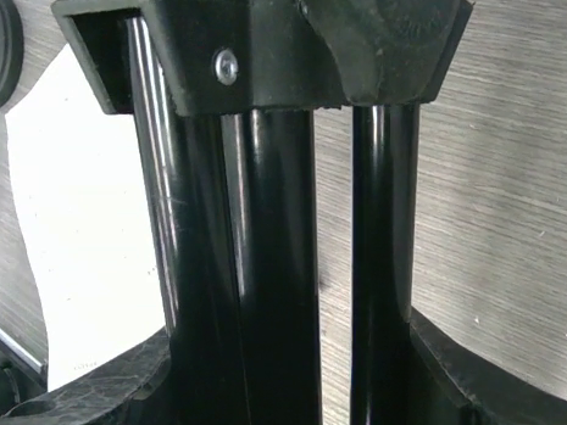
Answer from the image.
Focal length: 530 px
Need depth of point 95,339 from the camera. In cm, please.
around 44.3 centimetres
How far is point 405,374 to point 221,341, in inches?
around 1.6 inches
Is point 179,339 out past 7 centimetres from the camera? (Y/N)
Y
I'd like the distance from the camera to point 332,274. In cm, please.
around 31.8 centimetres
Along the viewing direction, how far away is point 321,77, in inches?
around 3.4 inches
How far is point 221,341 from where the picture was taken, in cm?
around 9.4 centimetres
